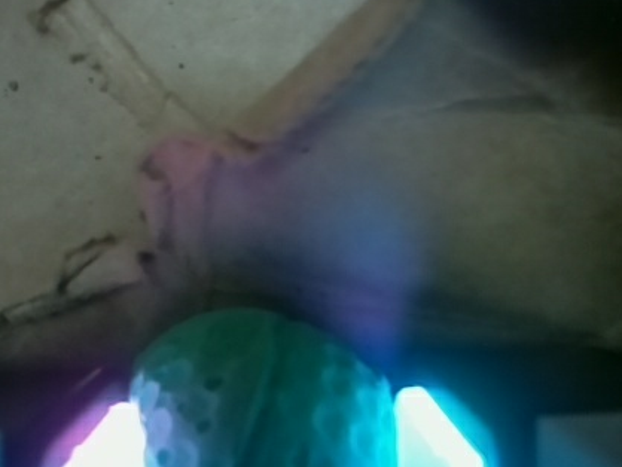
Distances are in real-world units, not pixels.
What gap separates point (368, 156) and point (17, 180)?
4.4 centimetres

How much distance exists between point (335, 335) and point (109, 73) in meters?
0.044

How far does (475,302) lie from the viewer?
63 millimetres

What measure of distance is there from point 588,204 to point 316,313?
0.035m

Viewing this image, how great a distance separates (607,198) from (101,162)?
0.199ft

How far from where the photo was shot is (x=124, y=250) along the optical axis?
0.201 ft

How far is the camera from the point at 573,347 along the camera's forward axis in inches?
2.52

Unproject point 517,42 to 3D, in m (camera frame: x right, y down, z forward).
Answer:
(0.022, -0.020, 0.054)

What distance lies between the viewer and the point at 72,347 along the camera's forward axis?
0.064m

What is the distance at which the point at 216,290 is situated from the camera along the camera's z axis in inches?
2.48

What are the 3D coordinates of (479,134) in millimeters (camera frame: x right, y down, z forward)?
(19, -11, 57)

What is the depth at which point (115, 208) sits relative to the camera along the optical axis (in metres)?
0.060

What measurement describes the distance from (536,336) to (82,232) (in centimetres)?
5.9

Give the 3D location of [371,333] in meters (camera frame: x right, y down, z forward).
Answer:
(0.008, 0.013, 0.065)

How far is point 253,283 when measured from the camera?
63 mm

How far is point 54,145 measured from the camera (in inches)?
2.28

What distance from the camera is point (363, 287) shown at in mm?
63
